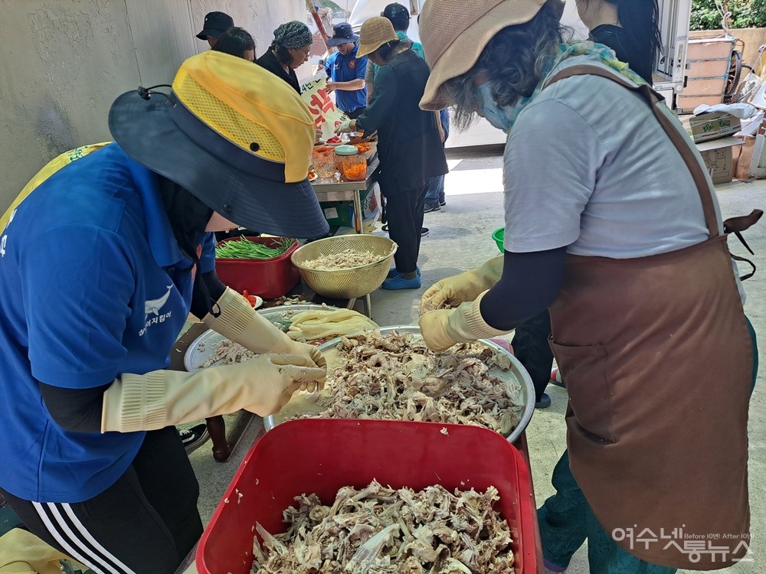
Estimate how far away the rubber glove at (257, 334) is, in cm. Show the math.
Edges: (219, 298), (325, 372)
Real size ≈ 26.1 cm
Size in pixels = √((325 - 219)² + (372 - 298)²) = 129 px
Focal length ≈ 530 px
Depth = focal length × real size / size in pixels = 530 × 26.1 / 129 = 107.2 cm
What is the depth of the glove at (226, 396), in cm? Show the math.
Edges: (102, 405), (324, 377)
Real size ≈ 38.9 cm
Size in pixels = √((324 - 102)² + (405 - 377)²) = 224 px
Depth = focal length × real size / size in pixels = 530 × 38.9 / 224 = 92.0 cm
